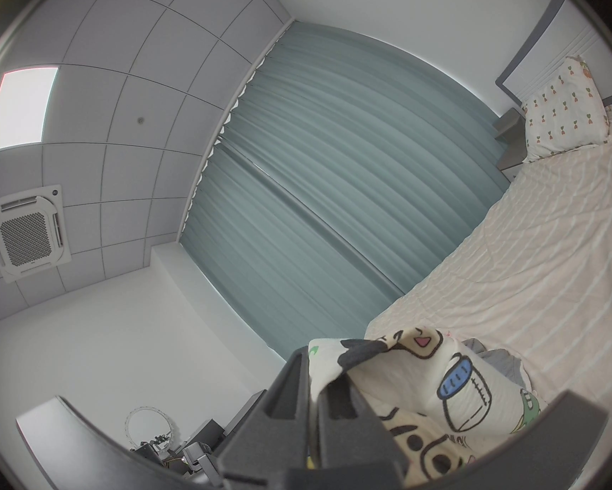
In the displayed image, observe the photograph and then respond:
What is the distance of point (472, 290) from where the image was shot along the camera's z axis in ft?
1.960

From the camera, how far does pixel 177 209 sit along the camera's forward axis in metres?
2.164

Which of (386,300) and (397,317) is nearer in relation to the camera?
(397,317)

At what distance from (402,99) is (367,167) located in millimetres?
652

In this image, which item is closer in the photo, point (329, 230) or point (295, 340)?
point (329, 230)

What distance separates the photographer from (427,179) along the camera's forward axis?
3.900 feet

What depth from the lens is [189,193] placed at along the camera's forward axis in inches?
85.20

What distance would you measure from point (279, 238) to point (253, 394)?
6.354 feet

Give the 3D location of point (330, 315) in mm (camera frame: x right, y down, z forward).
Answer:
(242, 690, 1719)

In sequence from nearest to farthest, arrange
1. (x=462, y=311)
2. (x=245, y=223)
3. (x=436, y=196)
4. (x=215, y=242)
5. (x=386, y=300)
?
1. (x=462, y=311)
2. (x=436, y=196)
3. (x=386, y=300)
4. (x=245, y=223)
5. (x=215, y=242)

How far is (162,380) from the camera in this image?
1.343 meters

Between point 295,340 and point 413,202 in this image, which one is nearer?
point 413,202

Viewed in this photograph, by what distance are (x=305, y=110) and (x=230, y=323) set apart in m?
2.458

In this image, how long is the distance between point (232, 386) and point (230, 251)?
1645 millimetres

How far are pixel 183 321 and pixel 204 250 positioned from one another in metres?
0.996

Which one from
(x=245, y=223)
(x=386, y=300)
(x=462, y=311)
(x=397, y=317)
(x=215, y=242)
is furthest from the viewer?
(x=215, y=242)

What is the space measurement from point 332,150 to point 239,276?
167.9 centimetres

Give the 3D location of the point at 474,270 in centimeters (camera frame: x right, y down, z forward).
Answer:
(79.3, 11.1, 66.4)

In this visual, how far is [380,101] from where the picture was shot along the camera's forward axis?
1194 millimetres

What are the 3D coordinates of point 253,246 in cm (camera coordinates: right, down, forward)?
(-56.8, 1.9, 193.3)

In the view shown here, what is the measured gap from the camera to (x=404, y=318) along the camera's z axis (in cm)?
94.7

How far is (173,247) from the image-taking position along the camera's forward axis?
2390 millimetres

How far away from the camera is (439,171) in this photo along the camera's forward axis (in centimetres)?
114.0
